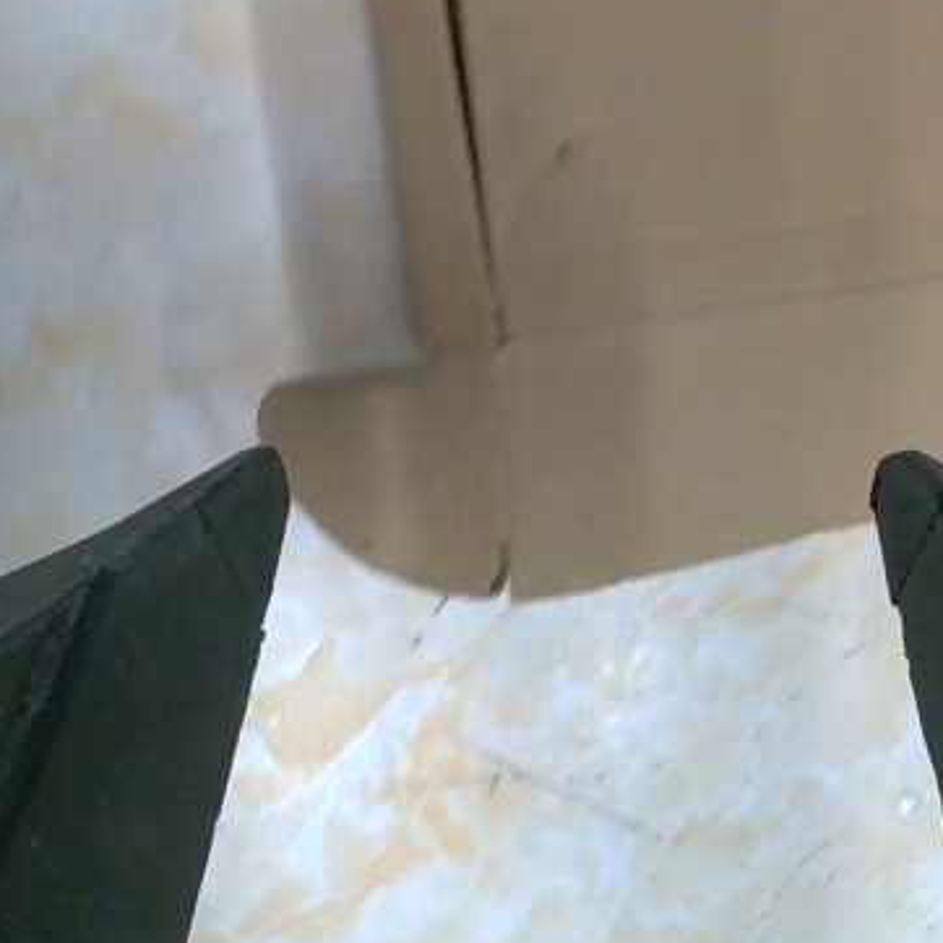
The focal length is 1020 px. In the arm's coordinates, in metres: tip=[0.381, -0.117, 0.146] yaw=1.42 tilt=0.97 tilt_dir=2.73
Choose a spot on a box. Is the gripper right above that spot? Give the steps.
Box: pixel (824, 58)
Going straight down, the gripper lands at: (480, 456)
Gap right in the picture ≈ 0.082 m
Gap up in the picture ≈ 0.093 m
Picture right, in the arm's axes = (cos(yaw), sin(yaw)) = (cos(1.42), sin(1.42)) = (0.150, 0.989)
Picture up, in the arm's axes = (-sin(yaw), cos(yaw)) = (-0.989, 0.150)
Move = gap right × picture right + gap up × picture up = 0.082 × (0.150, 0.989) + 0.093 × (-0.989, 0.150) = (-0.080, 0.095) m
Goal = tip + move = (0.381, -0.117) + (-0.080, 0.095) = (0.301, -0.022) m
Distance to move = √((-0.080)² + 0.095²) = 0.124 m
Lined up (within 0.02 m)? 0.124 ≥ 0.02, so no
